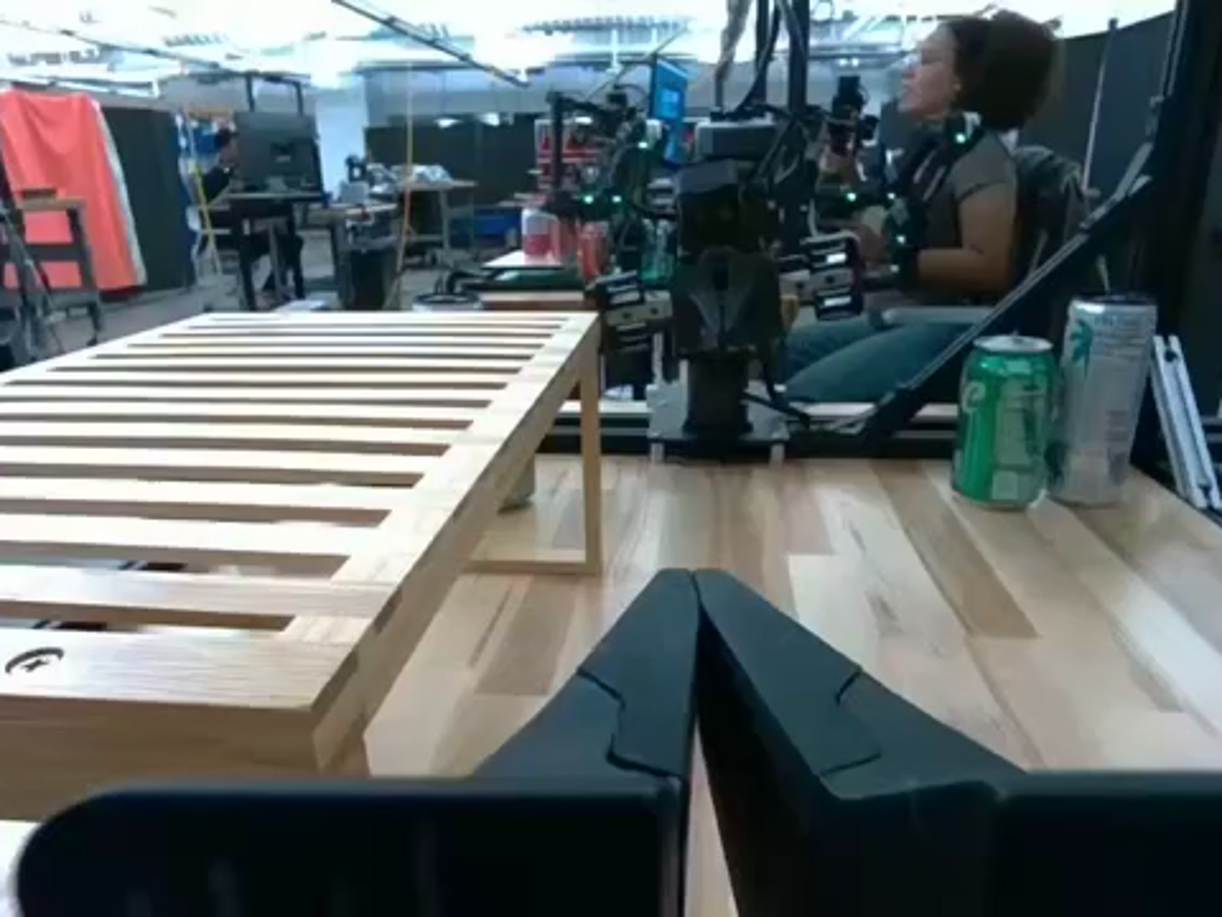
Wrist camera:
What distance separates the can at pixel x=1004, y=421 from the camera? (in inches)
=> Roughly 23.6 inches
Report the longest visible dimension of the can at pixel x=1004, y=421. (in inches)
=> Roughly 5.0 inches
